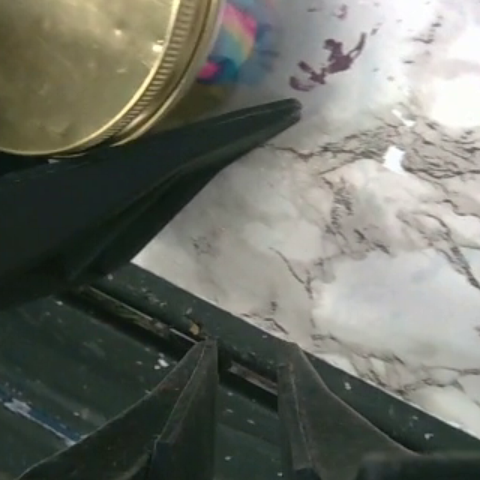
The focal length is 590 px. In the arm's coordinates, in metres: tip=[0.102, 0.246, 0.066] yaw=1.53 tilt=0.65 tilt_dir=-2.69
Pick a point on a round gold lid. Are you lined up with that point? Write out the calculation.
Round gold lid: pixel (50, 32)
Spot straight below the gripper: (309, 291)
Offset right in the image ≈ -0.039 m
Offset up in the image ≈ 0.077 m
Image right, in the arm's axes = (cos(yaw), sin(yaw)) = (cos(1.53), sin(1.53)) = (0.041, 0.999)
Image up, in the arm's axes = (-sin(yaw), cos(yaw)) = (-0.999, 0.041)
Move = offset right * image right + offset up * image up = -0.039 * (0.041, 0.999) + 0.077 * (-0.999, 0.041) = (-0.079, -0.036) m
New position = tip + move = (0.102, 0.246) + (-0.079, -0.036) = (0.023, 0.210) m
Distance to move = sqrt((-0.079)^2 + (-0.036)^2) = 0.087 m
Lined up (within 0.02 m)? 0.087 >= 0.02, so no
